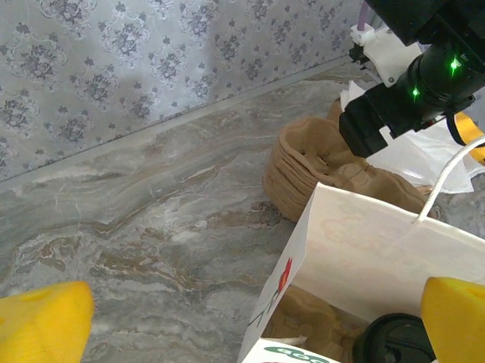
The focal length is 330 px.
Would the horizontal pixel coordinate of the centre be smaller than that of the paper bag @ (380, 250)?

yes

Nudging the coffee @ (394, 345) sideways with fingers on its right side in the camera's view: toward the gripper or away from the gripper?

toward the gripper

